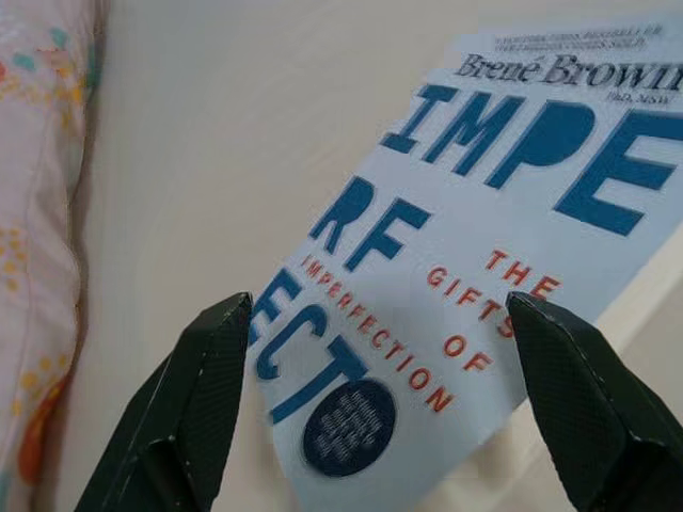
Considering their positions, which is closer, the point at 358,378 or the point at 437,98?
the point at 358,378

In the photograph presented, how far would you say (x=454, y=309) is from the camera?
137 millimetres

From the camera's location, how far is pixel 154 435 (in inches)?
2.60

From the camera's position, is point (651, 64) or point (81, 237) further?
point (81, 237)

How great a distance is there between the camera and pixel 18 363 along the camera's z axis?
273 mm

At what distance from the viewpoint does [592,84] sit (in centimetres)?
15.0

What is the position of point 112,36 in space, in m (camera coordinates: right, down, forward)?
(-0.250, -0.229, 0.467)

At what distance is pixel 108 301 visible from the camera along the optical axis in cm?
29.5

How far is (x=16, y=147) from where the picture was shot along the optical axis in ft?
1.107

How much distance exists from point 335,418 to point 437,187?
9.8 cm

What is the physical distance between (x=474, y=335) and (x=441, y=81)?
0.144 m

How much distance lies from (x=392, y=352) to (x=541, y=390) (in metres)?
0.058

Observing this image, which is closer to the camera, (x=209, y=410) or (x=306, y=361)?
(x=209, y=410)

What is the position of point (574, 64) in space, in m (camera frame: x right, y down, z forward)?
(0.086, -0.068, 0.161)

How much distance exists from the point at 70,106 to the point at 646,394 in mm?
474

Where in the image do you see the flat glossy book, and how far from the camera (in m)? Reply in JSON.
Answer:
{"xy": [502, 245], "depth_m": 0.140}

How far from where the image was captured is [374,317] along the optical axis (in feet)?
0.523

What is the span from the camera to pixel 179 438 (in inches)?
2.65
